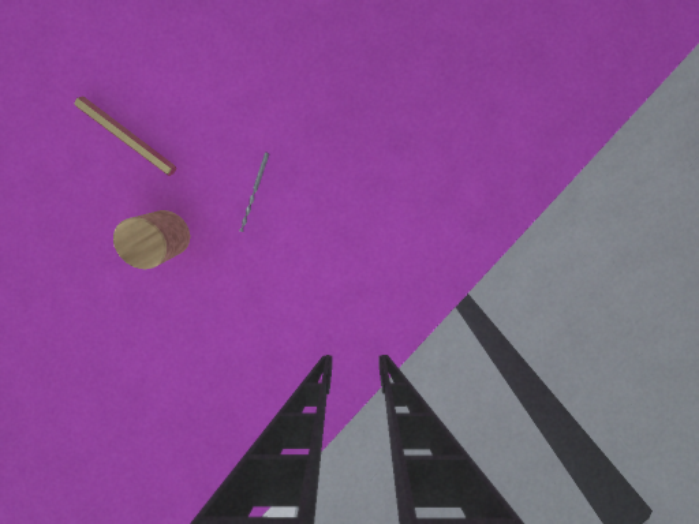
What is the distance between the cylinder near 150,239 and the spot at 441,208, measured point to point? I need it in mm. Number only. 192
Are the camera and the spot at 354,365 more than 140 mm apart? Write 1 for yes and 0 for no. 1
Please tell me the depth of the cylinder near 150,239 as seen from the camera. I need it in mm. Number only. 207
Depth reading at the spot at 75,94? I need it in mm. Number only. 214
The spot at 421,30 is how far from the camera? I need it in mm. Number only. 201
